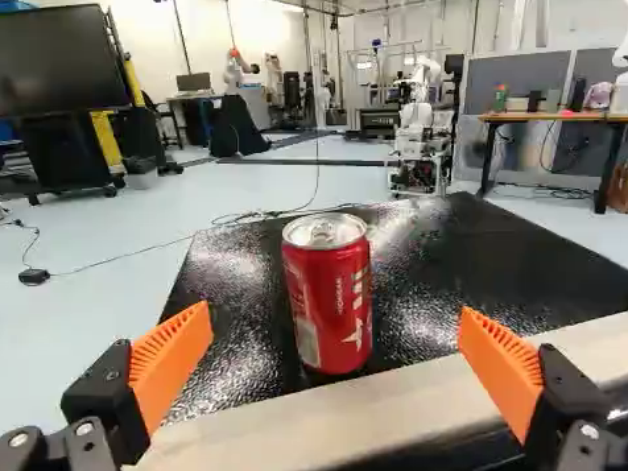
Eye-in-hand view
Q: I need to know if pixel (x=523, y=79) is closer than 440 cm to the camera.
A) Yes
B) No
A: A) Yes
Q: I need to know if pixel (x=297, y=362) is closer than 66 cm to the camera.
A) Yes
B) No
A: A) Yes
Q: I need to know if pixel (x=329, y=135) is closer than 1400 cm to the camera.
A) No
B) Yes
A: B) Yes
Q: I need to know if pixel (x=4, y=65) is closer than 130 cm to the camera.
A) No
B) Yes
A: A) No
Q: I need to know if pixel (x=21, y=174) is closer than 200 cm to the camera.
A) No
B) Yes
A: A) No
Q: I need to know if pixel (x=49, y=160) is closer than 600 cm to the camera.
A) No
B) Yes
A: B) Yes
